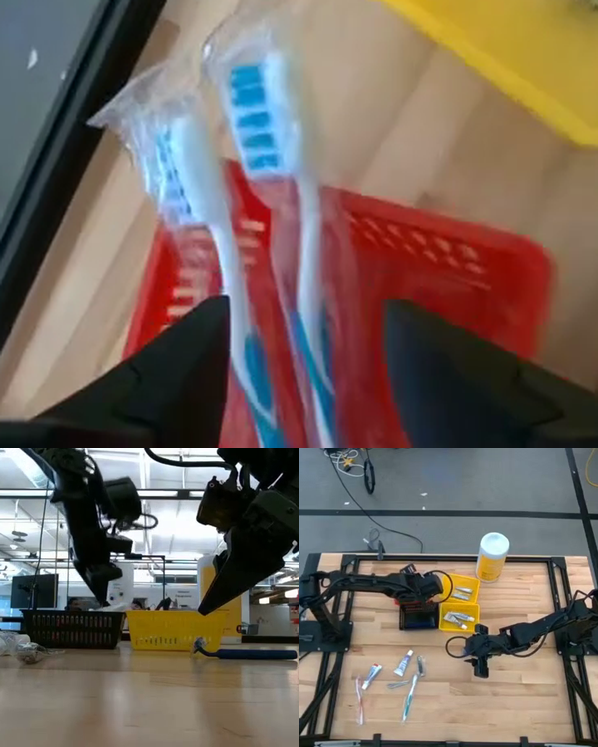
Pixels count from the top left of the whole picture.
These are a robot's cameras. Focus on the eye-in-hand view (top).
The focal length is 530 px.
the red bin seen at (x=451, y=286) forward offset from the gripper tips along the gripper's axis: 35 mm.
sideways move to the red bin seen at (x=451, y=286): Right 42 mm.
